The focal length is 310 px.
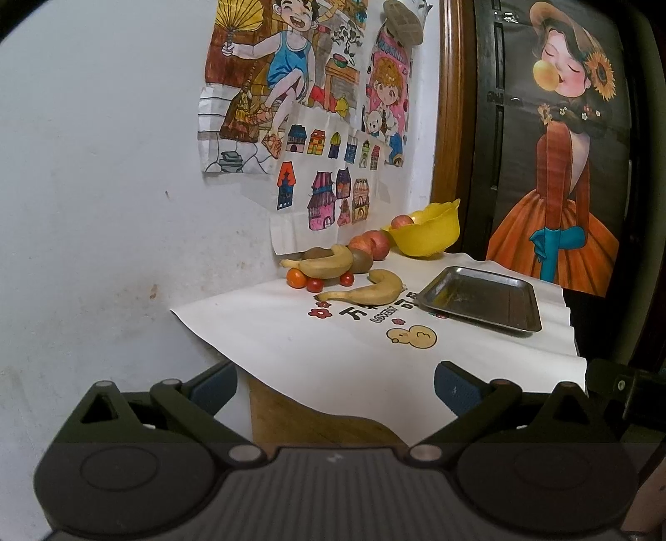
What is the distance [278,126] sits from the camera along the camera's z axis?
431mm

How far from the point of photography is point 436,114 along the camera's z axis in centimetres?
80.6

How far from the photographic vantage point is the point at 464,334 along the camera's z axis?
387 mm

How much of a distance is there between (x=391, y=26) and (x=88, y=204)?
79.3cm

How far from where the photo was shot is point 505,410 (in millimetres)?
72

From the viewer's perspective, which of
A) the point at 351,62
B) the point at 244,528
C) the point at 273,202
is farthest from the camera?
the point at 351,62

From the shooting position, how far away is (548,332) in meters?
0.402

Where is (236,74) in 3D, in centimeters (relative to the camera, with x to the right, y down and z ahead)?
(-13.4, -29.0, 33.0)

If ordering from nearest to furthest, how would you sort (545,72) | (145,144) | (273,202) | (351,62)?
(145,144), (273,202), (351,62), (545,72)

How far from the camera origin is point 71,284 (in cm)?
24.5

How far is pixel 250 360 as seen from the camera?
295 mm

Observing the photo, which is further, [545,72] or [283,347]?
[545,72]

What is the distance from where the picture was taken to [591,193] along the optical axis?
83.0 centimetres

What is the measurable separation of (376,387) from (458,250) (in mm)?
915

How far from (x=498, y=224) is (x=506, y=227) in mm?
33

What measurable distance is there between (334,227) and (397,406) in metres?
0.428

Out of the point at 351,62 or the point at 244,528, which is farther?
the point at 351,62

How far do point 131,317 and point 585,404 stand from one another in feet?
1.356

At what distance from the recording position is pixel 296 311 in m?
0.407

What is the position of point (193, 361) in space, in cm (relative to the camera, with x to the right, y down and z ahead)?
(-20.8, 10.8, 41.2)

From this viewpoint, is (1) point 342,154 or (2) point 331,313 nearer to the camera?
(2) point 331,313

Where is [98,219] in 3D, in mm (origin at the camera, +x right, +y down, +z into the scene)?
(-256, -75, 256)

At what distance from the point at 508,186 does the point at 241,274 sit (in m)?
0.985
